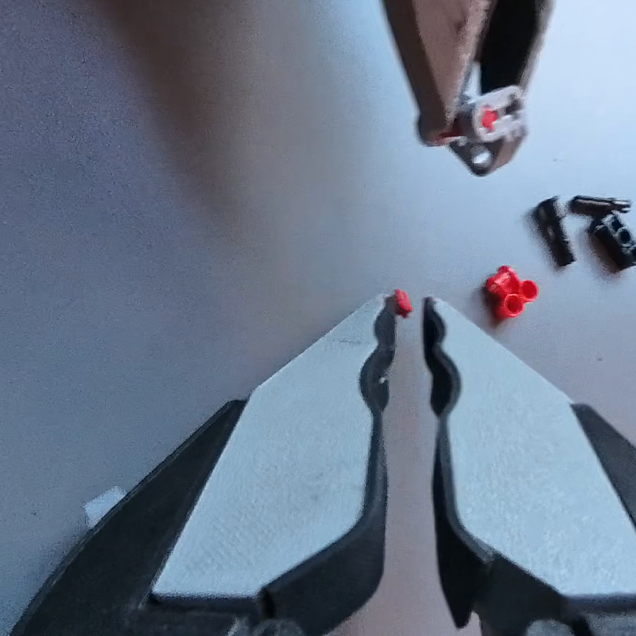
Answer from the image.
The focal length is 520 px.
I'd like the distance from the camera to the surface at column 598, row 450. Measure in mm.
Depth: 77 millimetres.
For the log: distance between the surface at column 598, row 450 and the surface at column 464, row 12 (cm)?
Somewhere around 7.6 centimetres.
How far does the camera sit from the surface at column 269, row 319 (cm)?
Estimated at 15.2 centimetres.
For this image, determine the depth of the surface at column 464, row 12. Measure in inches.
Roughly 3.5 inches.
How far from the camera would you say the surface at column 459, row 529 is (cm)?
The surface at column 459, row 529 sits about 6.7 centimetres away.
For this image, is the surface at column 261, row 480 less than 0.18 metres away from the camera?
yes
